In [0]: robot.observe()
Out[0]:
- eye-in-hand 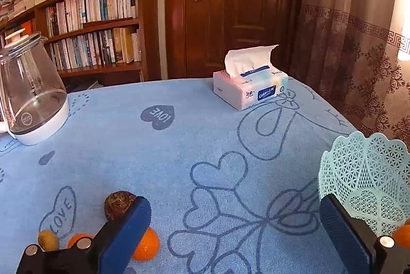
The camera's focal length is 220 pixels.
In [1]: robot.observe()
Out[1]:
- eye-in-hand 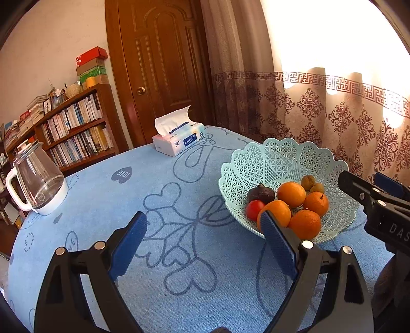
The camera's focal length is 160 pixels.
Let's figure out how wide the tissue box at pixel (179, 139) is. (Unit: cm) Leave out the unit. 12.9
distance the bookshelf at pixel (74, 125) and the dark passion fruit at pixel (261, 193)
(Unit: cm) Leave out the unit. 141.3
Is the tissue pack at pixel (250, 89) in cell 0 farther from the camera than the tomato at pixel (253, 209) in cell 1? Yes
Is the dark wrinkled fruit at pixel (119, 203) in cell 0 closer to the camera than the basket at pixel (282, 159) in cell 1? Yes
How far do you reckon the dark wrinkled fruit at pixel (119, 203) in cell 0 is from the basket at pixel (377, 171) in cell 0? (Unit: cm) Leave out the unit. 33.4
